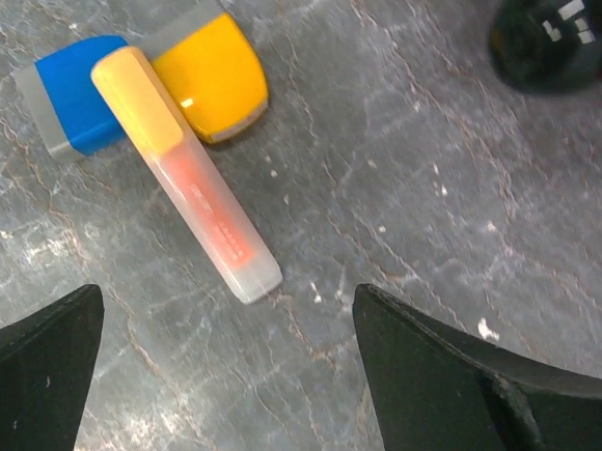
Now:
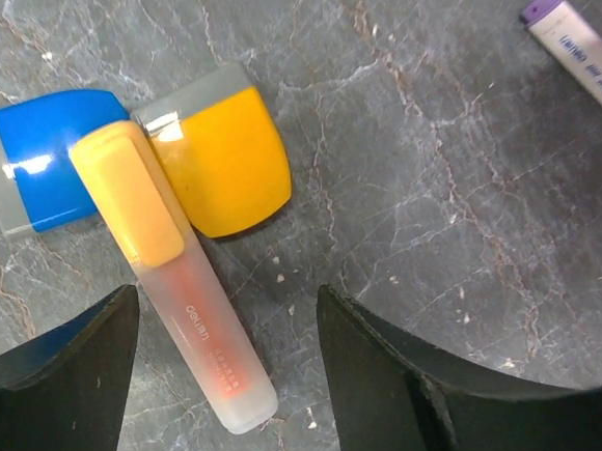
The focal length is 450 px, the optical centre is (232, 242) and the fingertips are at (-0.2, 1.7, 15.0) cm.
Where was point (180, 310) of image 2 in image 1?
[185, 189]
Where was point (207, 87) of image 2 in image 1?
[190, 19]
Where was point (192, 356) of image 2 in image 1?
[200, 229]
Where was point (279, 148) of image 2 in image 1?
[254, 60]
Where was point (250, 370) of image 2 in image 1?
[252, 242]
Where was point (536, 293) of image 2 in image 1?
[505, 161]
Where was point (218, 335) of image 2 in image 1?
[220, 210]
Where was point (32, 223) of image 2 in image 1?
[69, 140]
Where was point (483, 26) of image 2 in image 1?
out of view
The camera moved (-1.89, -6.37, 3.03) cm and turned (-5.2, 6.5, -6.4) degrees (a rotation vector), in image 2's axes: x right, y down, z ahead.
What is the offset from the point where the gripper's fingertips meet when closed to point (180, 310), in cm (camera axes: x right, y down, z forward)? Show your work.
In image 1: (185, 189)
Lens distortion: small
With the camera's turn undone = (185, 189) rotated by (5.2, -6.5, 6.4) degrees = (140, 138)
Shift in y = 138 − 310 = -172 px
Pixels from centre = 138 − 242 = -104 px
Depth = (focal length × move down − pixels from centre × move ahead) ÷ shift = (450 × (-6.37) − (-104) × 3.03) ÷ (-172) = (-2866.5 − (-315.12)) ÷ (-172) = -2551.38 ÷ (-172) = 14.8 cm
Right of the camera = (x − centre x) × depth ÷ focal length = (180 − 232) × 14.8 ÷ 450 = -1.7 cm
Down from the camera = (y − centre y) × depth ÷ focal length = (310 − 242) × 14.8 ÷ 450 = 2.2 cm
From the fingertips = (right, down, depth) − fingertips = (-1.7, 2.2, 14.8) − (-0.2, 1.7, 15.0) = (-1.5, 0.5, -0.2) cm
If I closed now, would that point be between the fingertips? yes
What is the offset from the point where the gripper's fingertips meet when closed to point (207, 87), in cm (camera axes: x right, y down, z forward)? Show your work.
In image 1: (190, 19)
Lens distortion: small
With the camera's turn undone = (190, 19) rotated by (5.2, -6.5, 6.4) degrees = (164, -45)
Shift in y = -45 − 87 = -132 px
Pixels from centre = -45 − 242 = -287 px
Depth = (focal length × move down − pixels from centre × move ahead) ÷ shift = (450 × (-6.37) − (-287) × 3.03) ÷ (-132) = (-2866.5 − (-869.61)) ÷ (-132) = -1996.89 ÷ (-132) = 15.1 cm
Right of the camera = (x − centre x) × depth ÷ focal length = (207 − 232) × 15.1 ÷ 450 = -0.8 cm
Down from the camera = (y − centre y) × depth ÷ focal length = (87 − 242) × 15.1 ÷ 450 = -5.2 cm
From the fingertips = (right, down, depth) − fingertips = (-0.8, -5.2, 15.1) − (-0.2, 1.7, 15.0) = (-0.6, -6.9, 0.1) cm
If I closed now, would that point be between the fingertips? no
